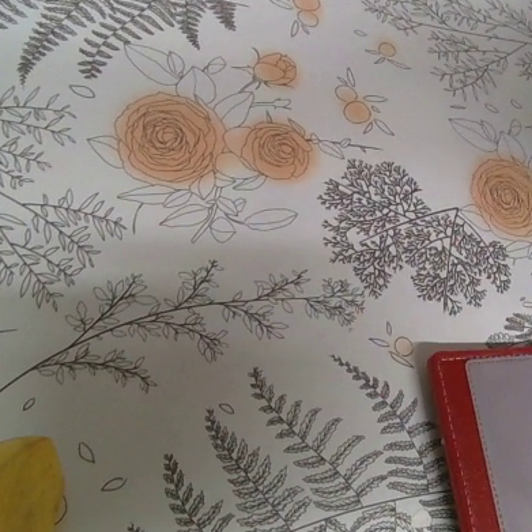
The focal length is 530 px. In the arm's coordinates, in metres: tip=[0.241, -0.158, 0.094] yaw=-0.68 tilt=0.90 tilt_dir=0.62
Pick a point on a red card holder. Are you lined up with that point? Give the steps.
Red card holder: at (448, 365)
Spot straight below the gripper: (241, 472)
Gap right in the picture ≈ 0.071 m
Gap up in the picture ≈ 0.036 m
Picture right, in the arm's axes = (cos(yaw), sin(yaw)) = (cos(-0.68), sin(-0.68)) = (0.778, -0.629)
Picture up, in the arm's axes = (-sin(yaw), cos(yaw)) = (0.629, 0.778)
Move = gap right · picture right + gap up · picture up = 0.071 · (0.778, -0.629) + 0.036 · (0.629, 0.778) = (0.078, -0.017) m
Goal = tip + move = (0.241, -0.158) + (0.078, -0.017) = (0.319, -0.175) m
Length of the move = √(0.078² + (-0.017)²) = 0.080 m
Lined up (within 0.02 m)? 0.080 ≥ 0.02, so no
